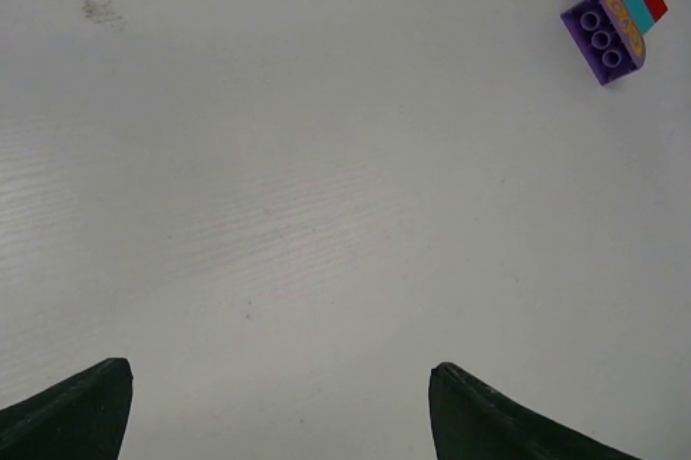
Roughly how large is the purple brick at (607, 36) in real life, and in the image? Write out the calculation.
Physical size ≈ 6.1 cm
Edge pixels: (586, 0), (629, 72)
Size in pixels = √((629 - 586)² + (72 - 0)²) = 84 px
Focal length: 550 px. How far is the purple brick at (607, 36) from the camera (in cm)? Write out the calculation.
Depth = focal length × physical size / size in pixels = 550 × 6.1 / 84 = 39.9 cm
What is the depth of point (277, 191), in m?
0.313
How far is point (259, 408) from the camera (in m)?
0.306
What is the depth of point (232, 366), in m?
0.301
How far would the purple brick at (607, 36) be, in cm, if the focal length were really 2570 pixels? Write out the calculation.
Depth = focal length × physical size / size in pixels = 2570 × 6.1 / 84 = 186.6 cm
